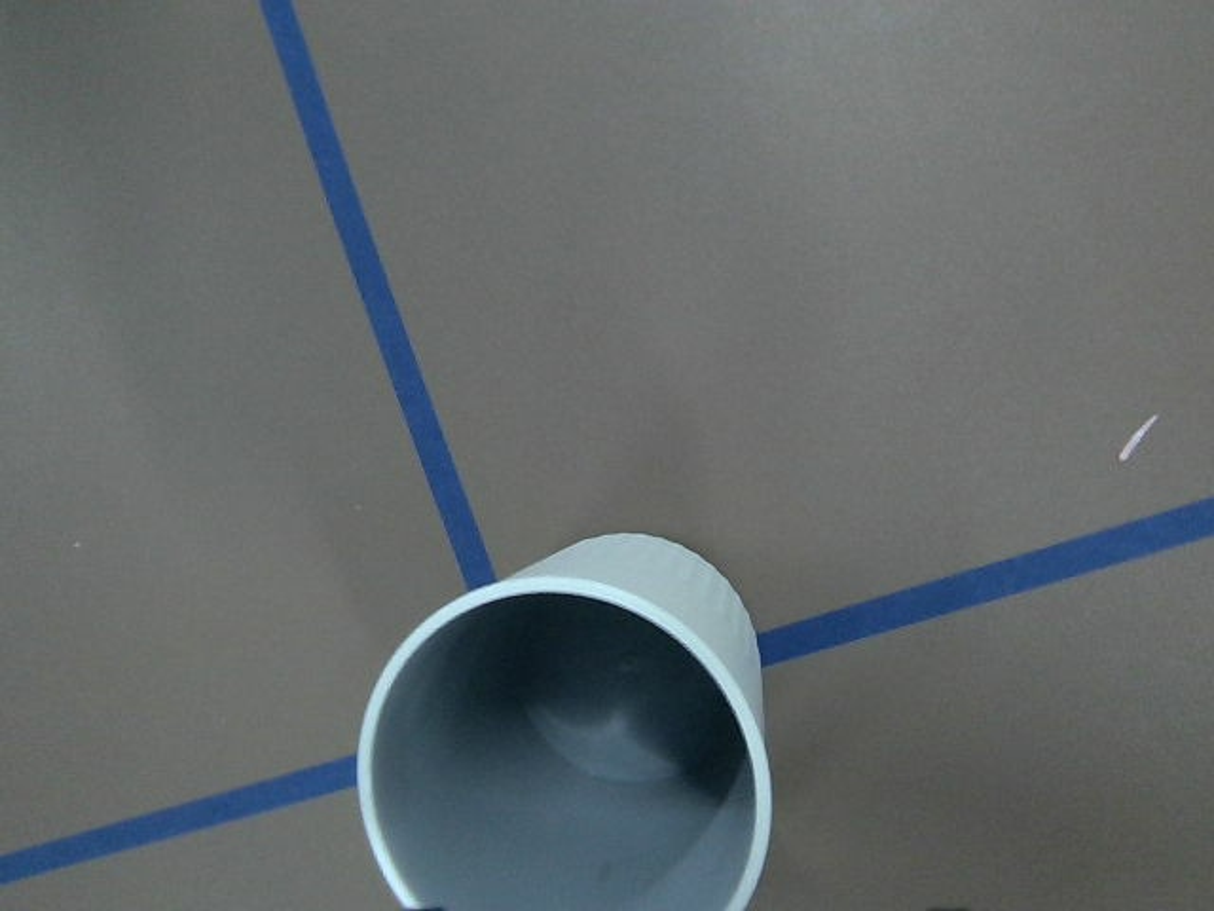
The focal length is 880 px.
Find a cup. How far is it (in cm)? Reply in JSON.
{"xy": [562, 754], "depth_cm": 24.3}
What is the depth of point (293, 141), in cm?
26.1
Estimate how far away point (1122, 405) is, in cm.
22.8
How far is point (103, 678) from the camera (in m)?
0.276
